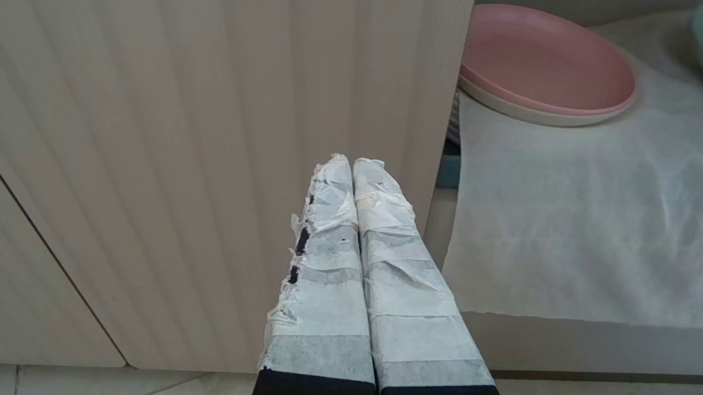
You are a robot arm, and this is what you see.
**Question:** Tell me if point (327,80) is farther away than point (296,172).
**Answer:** no

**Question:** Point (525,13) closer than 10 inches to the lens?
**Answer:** no

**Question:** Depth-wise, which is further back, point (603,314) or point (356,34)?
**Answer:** point (603,314)

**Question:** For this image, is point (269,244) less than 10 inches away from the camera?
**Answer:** no

